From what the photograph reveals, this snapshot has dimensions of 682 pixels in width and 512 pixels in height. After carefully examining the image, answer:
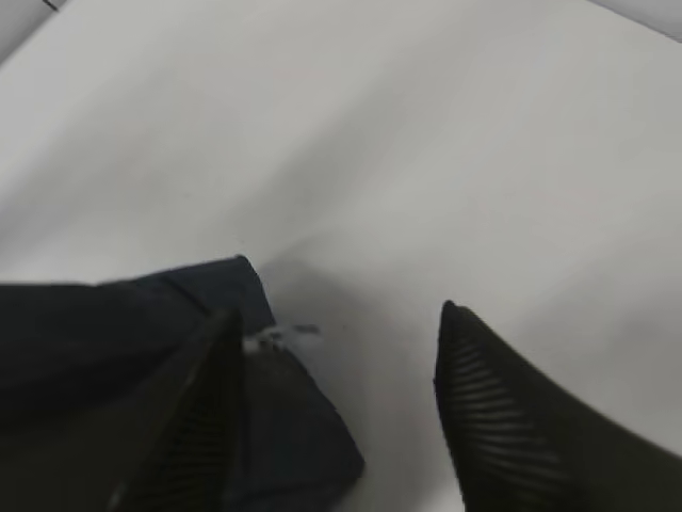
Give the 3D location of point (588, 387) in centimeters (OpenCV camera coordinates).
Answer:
(10.3, 6.3, 22.1)

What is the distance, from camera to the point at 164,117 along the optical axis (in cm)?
47.8

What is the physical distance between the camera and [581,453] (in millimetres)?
67

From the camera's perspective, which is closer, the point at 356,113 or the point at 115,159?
the point at 356,113

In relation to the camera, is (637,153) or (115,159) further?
(115,159)

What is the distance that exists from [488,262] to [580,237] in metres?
0.044

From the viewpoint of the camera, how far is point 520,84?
30.6 centimetres

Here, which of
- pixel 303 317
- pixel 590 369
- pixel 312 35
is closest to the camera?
pixel 590 369

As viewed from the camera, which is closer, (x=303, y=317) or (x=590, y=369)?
(x=590, y=369)

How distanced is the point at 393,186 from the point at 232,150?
0.153 metres

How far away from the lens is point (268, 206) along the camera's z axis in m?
0.362

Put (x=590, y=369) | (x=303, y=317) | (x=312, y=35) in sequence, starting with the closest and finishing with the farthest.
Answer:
(x=590, y=369) → (x=303, y=317) → (x=312, y=35)

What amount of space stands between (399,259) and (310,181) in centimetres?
9.5

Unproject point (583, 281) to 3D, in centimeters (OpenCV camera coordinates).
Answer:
(11.0, 2.0, 24.1)

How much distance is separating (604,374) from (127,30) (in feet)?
1.952

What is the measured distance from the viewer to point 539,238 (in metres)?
0.259

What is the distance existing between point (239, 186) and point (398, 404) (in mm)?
205

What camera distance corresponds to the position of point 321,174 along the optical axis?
351 millimetres

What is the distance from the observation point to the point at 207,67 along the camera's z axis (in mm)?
481

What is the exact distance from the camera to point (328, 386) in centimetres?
27.8

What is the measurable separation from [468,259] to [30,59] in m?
0.688

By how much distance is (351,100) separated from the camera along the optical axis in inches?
14.53

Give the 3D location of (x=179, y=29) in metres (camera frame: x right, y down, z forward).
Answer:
(-0.168, -0.213, 0.540)
